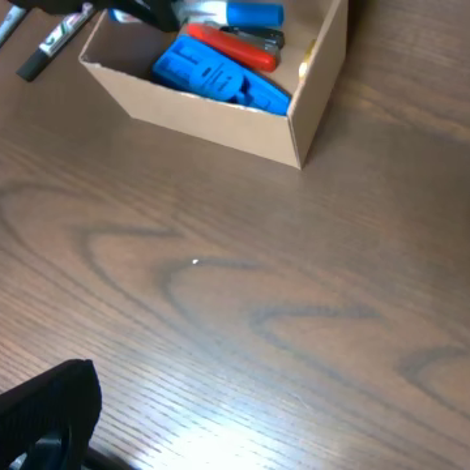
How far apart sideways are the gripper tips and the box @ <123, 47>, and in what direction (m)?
0.161 m to the left
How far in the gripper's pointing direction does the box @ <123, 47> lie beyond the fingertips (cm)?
35.7 cm
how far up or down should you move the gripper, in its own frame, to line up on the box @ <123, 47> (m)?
0.066 m up
